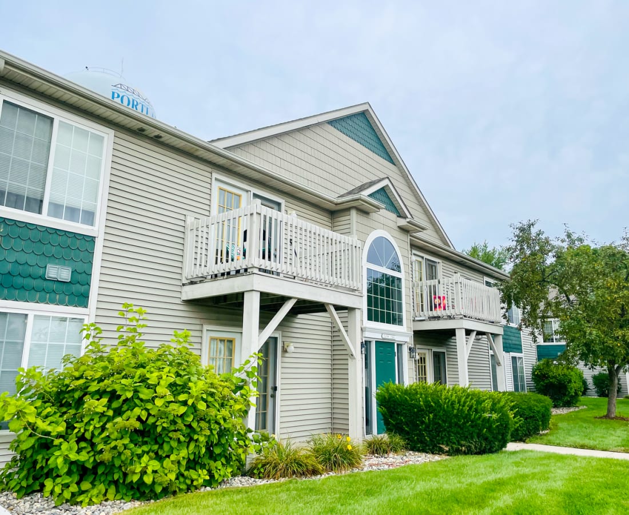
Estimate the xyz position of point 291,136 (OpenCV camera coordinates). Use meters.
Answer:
(-0.56, -3.02, 11.90)

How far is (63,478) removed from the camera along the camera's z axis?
16.2 feet

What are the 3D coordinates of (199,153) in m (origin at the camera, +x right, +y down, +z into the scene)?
(-2.05, -1.86, 8.48)

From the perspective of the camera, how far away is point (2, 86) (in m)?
6.18

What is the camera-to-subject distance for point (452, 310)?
13.5 metres

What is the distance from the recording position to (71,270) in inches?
259

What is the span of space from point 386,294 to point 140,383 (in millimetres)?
7403

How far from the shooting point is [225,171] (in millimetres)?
9055

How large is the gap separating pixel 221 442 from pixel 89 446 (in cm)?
152

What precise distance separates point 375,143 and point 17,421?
42.1ft

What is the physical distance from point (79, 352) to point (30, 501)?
77.6 inches

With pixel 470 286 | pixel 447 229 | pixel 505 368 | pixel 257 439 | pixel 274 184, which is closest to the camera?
pixel 257 439

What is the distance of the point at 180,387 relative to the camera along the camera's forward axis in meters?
5.69

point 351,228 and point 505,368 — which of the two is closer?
point 351,228

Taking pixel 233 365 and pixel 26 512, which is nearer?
pixel 26 512

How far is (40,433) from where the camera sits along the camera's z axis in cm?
517

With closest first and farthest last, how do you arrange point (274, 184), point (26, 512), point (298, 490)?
point (26, 512)
point (298, 490)
point (274, 184)

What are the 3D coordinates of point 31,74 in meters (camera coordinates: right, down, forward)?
(-3.67, -2.37, 6.16)

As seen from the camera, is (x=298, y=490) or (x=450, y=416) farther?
(x=450, y=416)

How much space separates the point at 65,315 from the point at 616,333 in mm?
14055

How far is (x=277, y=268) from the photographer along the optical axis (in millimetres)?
7578

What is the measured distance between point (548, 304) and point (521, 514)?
11619 mm

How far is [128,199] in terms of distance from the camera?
7.43 meters
